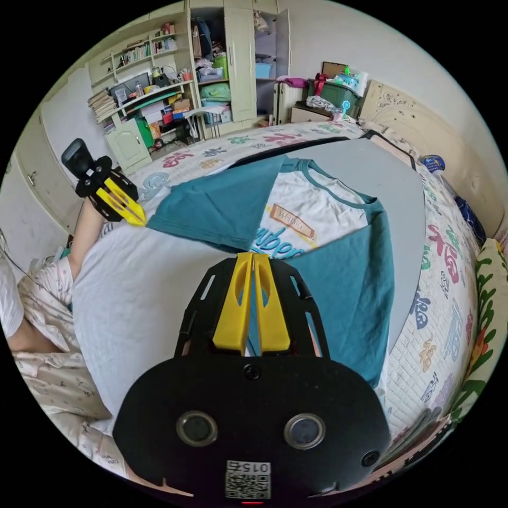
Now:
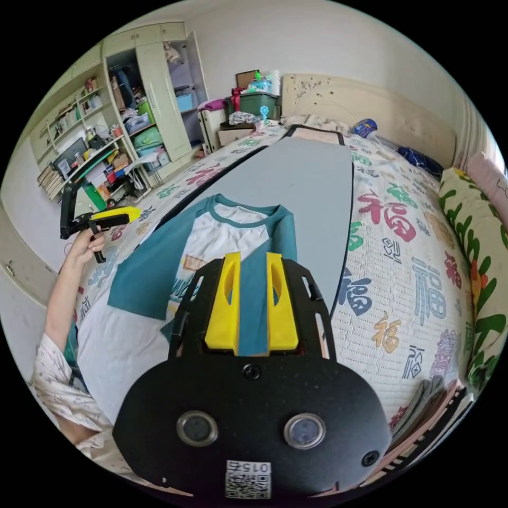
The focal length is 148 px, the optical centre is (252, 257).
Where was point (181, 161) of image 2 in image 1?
[242, 124]
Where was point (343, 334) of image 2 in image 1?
[406, 342]
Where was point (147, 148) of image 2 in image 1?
[213, 101]
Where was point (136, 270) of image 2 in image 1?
[199, 200]
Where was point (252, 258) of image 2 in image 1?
[353, 237]
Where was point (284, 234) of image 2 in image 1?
[385, 227]
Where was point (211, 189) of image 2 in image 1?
[299, 153]
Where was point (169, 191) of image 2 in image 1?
[243, 140]
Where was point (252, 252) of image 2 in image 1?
[352, 231]
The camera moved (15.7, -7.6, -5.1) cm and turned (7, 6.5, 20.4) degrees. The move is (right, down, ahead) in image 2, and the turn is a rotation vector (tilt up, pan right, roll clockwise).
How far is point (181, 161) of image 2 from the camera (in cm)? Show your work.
Match in image 1: (242, 124)
Lens distortion: too large to triangulate
Depth by eye ≈ 239.1 cm
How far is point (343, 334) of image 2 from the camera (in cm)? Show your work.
Match in image 1: (406, 342)
Lens distortion: too large to triangulate
Depth by eye ≈ 24.1 cm
